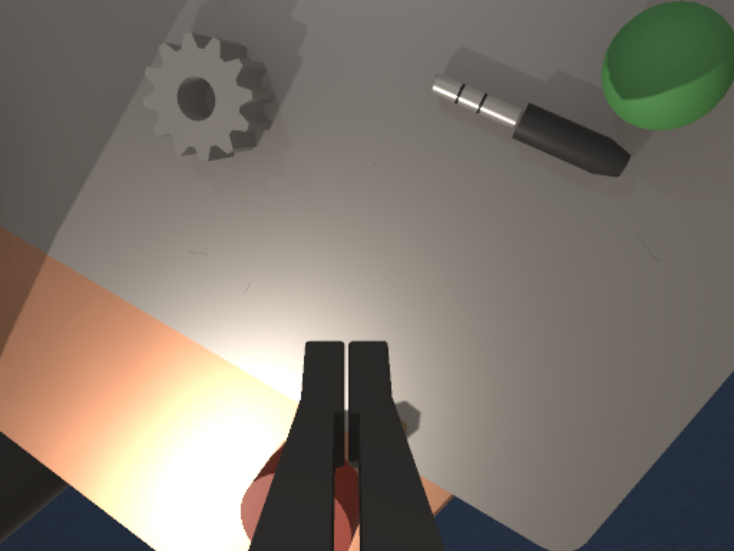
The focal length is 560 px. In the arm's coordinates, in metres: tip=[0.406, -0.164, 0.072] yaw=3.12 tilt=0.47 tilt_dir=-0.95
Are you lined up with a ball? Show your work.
Ball: at (668, 65)
Where the gripper would land: (415, 267)
Gap right in the image ≈ 0.067 m
Gap up in the image ≈ 0.066 m
Image right, in the arm's axes = (cos(yaw), sin(yaw)) = (cos(3.12), sin(3.12)) = (-1.000, 0.022)
Image up, in the arm's axes = (-sin(yaw), cos(yaw)) = (-0.022, -1.000)
Move = gap right × image right + gap up × image up = 0.067 × (-1.000, 0.022) + 0.066 × (-0.022, -1.000) = (-0.068, -0.065) m
New position = tip + move = (0.406, -0.164) + (-0.068, -0.065) = (0.338, -0.229) m
Distance to move = √((-0.068)² + (-0.065)²) = 0.094 m
Lined up (within 0.02 m)? 0.094 ≥ 0.02, so no
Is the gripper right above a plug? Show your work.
Plug: at (541, 129)
Where the gripper would land: (415, 267)
Gap right in the image ≈ 0.039 m
Gap up in the image ≈ 0.050 m
Image right, in the arm's axes = (cos(yaw), sin(yaw)) = (cos(3.12), sin(3.12)) = (-1.000, 0.022)
Image up, in the arm's axes = (-sin(yaw), cos(yaw)) = (-0.022, -1.000)
Move = gap right × image right + gap up × image up = 0.039 × (-1.000, 0.022) + 0.050 × (-0.022, -1.000) = (-0.040, -0.049) m
New position = tip + move = (0.406, -0.164) + (-0.040, -0.049) = (0.366, -0.213) m
Distance to move = √((-0.040)² + (-0.049)²) = 0.063 m
Lined up (within 0.02 m)? 0.063 ≥ 0.02, so no
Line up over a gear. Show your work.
Gear: at (189, 96)
Where the gripper would land: (415, 267)
Gap right in the image ≈ -0.080 m
Gap up in the image ≈ 0.058 m
Image right, in the arm's axes = (cos(yaw), sin(yaw)) = (cos(3.12), sin(3.12)) = (-1.000, 0.022)
Image up, in the arm's axes = (-sin(yaw), cos(yaw)) = (-0.022, -1.000)
Move = gap right × image right + gap up × image up = -0.080 × (-1.000, 0.022) + 0.058 × (-0.022, -1.000) = (0.079, -0.060) m
New position = tip + move = (0.406, -0.164) + (0.079, -0.060) = (0.485, -0.224) m
Distance to move = √(0.079² + (-0.060)²) = 0.099 m
Lined up to begin with (within 0.02 m)? 0.099 ≥ 0.02, so no
